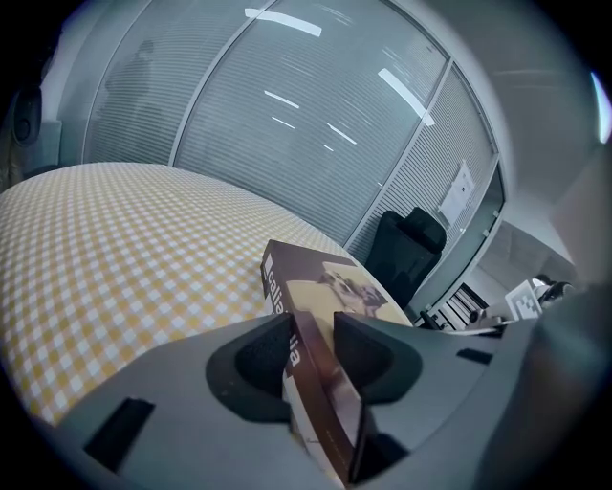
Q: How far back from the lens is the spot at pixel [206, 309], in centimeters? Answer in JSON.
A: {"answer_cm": 12.2}
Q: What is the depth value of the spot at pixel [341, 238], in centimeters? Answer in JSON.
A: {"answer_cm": 86.1}
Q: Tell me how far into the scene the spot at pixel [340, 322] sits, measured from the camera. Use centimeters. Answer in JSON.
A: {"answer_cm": 8.6}
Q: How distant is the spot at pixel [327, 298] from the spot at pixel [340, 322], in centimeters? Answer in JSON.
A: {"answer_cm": 4.0}
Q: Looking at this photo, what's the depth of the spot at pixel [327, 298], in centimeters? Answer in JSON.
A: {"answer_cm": 12.6}
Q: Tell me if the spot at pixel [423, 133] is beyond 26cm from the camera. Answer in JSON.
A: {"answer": true}
